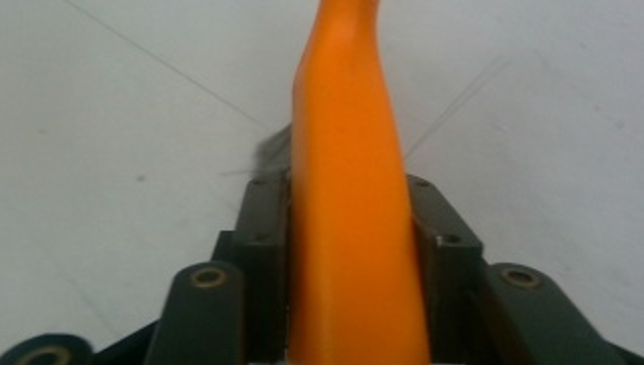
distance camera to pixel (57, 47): 0.220 m
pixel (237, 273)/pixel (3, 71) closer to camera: pixel (237, 273)
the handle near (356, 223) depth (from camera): 0.085 m
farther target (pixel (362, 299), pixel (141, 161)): pixel (141, 161)
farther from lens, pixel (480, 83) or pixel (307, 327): pixel (480, 83)
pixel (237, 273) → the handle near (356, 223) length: 0.026 m
